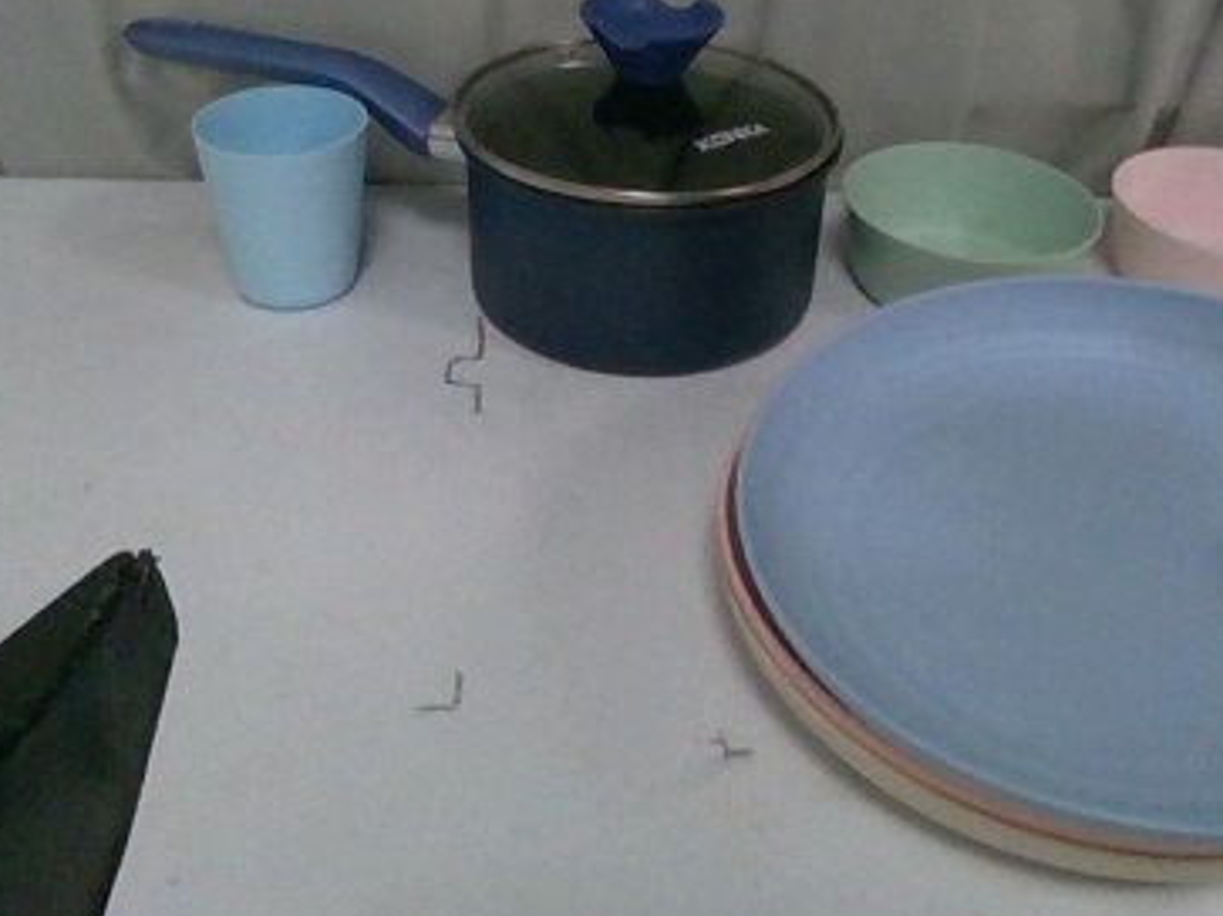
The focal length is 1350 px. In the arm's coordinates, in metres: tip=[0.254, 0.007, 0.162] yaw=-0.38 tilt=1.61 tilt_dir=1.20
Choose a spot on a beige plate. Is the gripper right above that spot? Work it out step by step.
Beige plate: pixel (978, 826)
Spot straight below the gripper: below the picture
Gap right in the picture ≈ 0.109 m
Gap up in the picture ≈ 0.172 m
Picture right, in the arm's axes = (cos(yaw), sin(yaw)) = (cos(-0.38), sin(-0.38)) = (0.929, -0.371)
Picture up, in the arm's axes = (-sin(yaw), cos(yaw)) = (0.371, 0.929)
Move = gap right × picture right + gap up × picture up = 0.109 × (0.929, -0.371) + 0.172 × (0.371, 0.929) = (0.165, 0.119) m
Goal = tip + move = (0.254, 0.007) + (0.165, 0.119) = (0.419, 0.126) m
Length of the move = √(0.165² + 0.119²) = 0.203 m
Lined up (within 0.02 m)? 0.203 ≥ 0.02, so no
